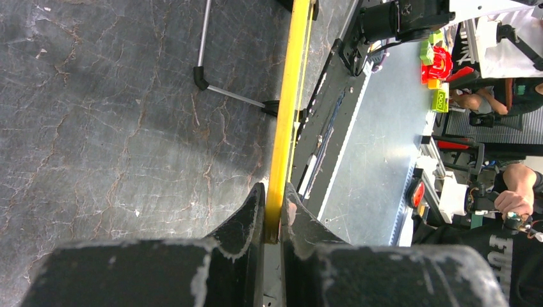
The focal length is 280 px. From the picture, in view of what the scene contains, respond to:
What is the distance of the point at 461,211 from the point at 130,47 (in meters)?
1.093

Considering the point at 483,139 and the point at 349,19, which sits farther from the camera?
the point at 483,139

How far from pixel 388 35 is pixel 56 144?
51.1 cm

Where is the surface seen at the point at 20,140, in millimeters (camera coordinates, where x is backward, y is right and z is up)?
(-200, -187, 11)

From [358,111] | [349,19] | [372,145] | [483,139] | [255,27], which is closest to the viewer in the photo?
[255,27]

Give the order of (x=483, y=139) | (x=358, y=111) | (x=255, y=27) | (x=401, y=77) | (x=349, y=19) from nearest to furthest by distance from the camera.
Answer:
1. (x=255, y=27)
2. (x=349, y=19)
3. (x=358, y=111)
4. (x=401, y=77)
5. (x=483, y=139)

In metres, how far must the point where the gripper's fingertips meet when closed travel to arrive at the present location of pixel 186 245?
0.115

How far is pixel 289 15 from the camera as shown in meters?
0.395

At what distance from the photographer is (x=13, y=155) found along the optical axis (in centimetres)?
19.8

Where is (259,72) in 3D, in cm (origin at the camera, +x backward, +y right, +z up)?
(-36.1, -2.2, 10.8)

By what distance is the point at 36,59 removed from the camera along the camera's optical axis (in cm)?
20.4

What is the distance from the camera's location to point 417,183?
780mm

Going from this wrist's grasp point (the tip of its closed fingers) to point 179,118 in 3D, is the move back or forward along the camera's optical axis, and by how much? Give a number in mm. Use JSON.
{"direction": "forward", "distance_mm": 138}

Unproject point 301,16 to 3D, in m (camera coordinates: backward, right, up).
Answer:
(-0.106, 0.010, 0.053)

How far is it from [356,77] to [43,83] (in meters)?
0.481

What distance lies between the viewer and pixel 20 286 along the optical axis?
0.677 feet

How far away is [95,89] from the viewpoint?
231 millimetres

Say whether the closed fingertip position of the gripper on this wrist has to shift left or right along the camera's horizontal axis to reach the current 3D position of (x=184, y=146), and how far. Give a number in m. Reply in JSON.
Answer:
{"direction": "left", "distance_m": 0.095}

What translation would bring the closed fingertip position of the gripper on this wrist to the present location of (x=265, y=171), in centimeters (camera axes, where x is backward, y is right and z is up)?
(-23.2, -1.2, -0.3)

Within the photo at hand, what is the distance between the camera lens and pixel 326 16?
1.503 feet

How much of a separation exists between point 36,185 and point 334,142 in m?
0.411

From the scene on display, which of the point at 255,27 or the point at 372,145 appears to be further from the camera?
the point at 372,145

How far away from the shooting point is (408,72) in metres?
0.737

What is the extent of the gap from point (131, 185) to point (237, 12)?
0.230 meters

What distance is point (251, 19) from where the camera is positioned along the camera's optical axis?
345 millimetres

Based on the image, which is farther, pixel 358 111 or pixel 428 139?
pixel 428 139

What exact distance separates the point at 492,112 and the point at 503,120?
4.97 inches
